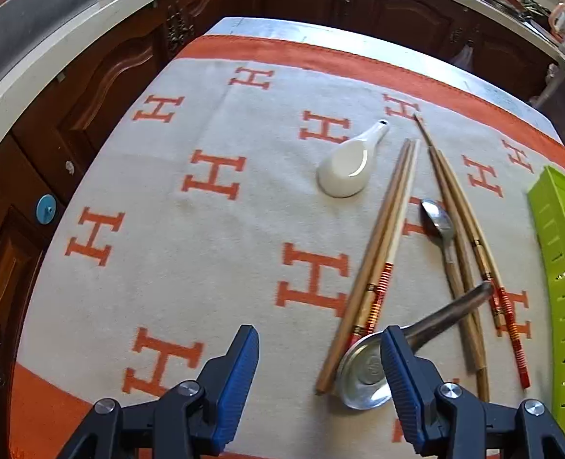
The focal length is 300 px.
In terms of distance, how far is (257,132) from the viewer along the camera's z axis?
25.9 centimetres

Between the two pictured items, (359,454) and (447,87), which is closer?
(359,454)

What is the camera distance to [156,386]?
15.2 cm

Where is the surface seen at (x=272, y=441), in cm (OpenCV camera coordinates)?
(-0.9, 12.3, 14.0)

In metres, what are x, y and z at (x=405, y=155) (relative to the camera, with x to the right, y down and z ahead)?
(0.114, -0.072, 0.254)

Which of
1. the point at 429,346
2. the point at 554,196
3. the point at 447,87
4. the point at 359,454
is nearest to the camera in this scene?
the point at 359,454

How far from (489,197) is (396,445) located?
0.812ft

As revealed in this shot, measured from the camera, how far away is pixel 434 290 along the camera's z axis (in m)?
0.193

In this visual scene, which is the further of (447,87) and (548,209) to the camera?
(447,87)

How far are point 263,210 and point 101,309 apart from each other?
0.139 m

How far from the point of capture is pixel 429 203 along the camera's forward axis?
0.226m

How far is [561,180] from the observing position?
0.227 metres

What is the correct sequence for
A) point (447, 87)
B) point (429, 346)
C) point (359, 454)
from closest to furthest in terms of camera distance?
1. point (359, 454)
2. point (429, 346)
3. point (447, 87)

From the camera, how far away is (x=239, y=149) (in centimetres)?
24.7

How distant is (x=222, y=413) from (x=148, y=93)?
33.0 centimetres

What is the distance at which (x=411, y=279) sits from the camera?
0.197 m

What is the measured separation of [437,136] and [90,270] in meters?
0.353

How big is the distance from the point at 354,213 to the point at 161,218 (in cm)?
14.7

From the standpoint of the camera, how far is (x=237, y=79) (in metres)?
0.303

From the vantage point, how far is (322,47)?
358 mm

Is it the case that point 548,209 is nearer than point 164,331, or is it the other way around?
point 164,331

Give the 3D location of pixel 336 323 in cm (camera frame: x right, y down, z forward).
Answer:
(3.4, 6.0, 17.9)

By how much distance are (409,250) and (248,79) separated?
249 millimetres
